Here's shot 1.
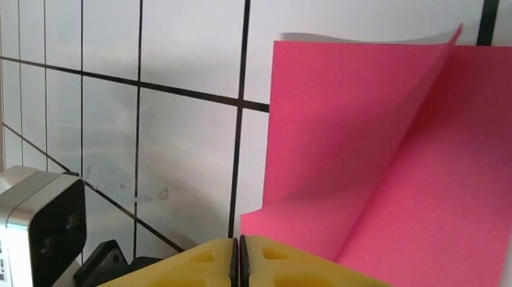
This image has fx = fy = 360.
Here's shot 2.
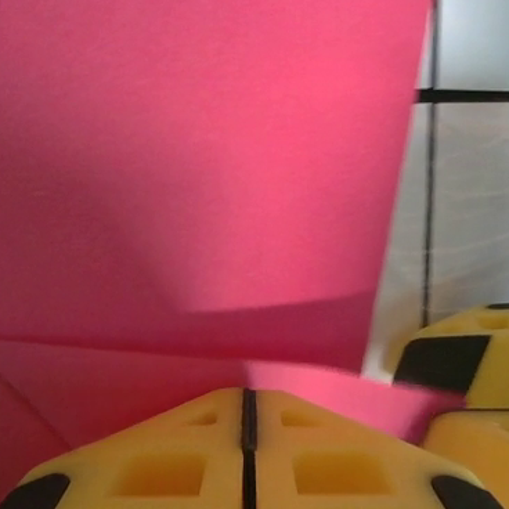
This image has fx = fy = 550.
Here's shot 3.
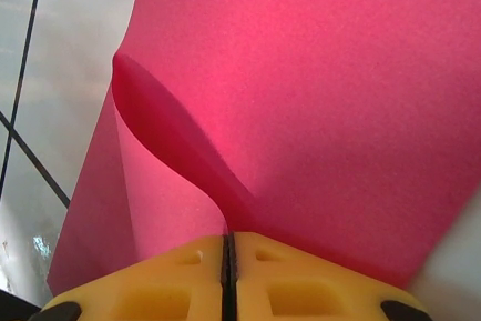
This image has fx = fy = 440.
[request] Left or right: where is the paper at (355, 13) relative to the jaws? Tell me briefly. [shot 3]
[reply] Confirmed: right.
